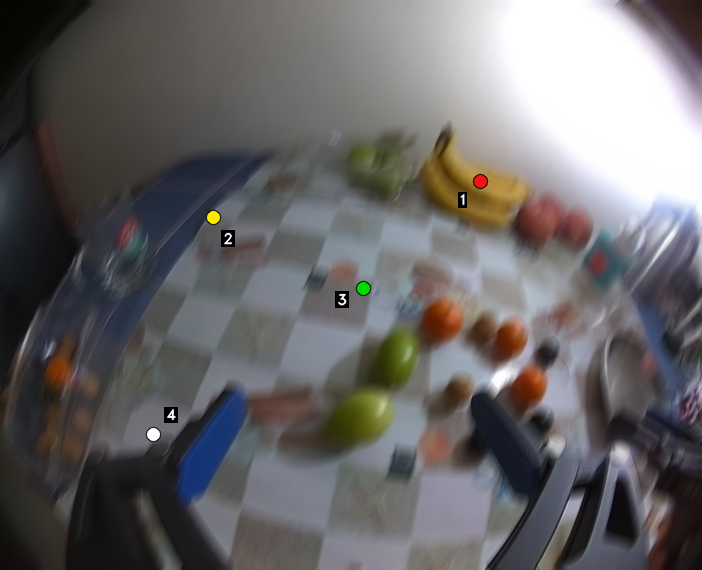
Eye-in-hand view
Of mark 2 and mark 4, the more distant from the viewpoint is mark 2.
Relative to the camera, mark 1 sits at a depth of 36.1 centimetres.
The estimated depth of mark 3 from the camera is 29.1 centimetres.
